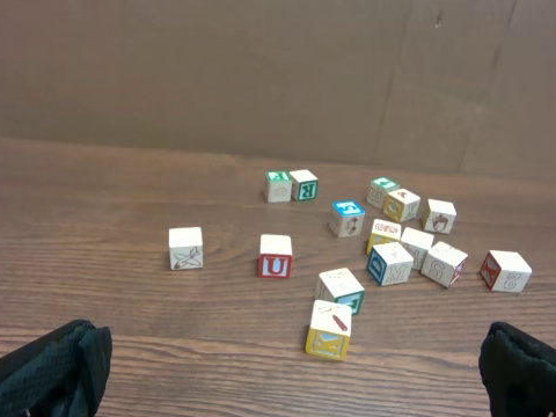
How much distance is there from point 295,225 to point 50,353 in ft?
1.234

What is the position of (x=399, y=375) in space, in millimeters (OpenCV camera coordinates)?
(90, 124, 276)

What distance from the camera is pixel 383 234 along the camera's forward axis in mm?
385

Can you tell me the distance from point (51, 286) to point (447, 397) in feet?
1.086

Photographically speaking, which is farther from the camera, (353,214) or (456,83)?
(456,83)

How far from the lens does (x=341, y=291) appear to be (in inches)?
12.14

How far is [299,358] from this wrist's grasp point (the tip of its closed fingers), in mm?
204

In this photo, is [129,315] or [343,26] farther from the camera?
[343,26]

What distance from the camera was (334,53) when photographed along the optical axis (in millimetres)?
540

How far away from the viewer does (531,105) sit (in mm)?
571

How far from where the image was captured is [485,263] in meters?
0.381

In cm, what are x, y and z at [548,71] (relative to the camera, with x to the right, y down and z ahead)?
(40.0, -20.3, 54.5)

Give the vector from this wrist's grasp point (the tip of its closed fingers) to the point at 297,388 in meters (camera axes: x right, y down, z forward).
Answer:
(0.013, 0.092, 0.166)

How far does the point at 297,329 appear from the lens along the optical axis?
30.8 cm

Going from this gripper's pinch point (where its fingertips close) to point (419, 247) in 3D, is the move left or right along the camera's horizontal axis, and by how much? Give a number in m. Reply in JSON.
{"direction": "right", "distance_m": 0.140}

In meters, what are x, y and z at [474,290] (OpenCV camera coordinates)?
(0.195, 0.081, 0.368)

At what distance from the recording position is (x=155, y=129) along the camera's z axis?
0.612 metres

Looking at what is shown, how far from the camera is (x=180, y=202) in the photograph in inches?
18.49

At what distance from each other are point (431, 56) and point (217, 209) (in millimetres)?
376

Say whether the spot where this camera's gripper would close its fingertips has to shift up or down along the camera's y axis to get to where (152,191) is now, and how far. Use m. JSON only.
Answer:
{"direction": "up", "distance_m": 0.056}

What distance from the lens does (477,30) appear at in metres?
0.518

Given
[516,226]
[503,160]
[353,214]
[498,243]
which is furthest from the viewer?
[503,160]

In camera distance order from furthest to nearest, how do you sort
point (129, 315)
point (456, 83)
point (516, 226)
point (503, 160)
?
point (503, 160), point (456, 83), point (516, 226), point (129, 315)

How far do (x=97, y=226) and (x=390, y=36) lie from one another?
456 millimetres

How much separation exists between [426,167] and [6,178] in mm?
616

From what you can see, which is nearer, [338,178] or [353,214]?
[353,214]

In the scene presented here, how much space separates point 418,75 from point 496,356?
1.776ft
